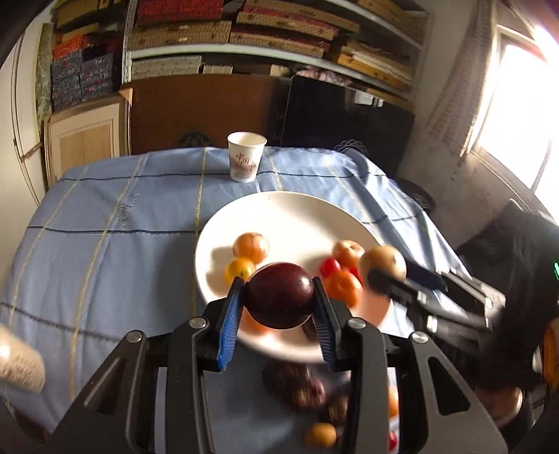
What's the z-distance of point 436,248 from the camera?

35.4 cm

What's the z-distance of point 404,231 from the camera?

39.1 cm

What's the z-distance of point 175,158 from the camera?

43.1 cm

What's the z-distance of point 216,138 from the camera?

110.4 cm

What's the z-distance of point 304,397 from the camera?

15.1 cm

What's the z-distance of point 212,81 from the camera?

89.0 cm

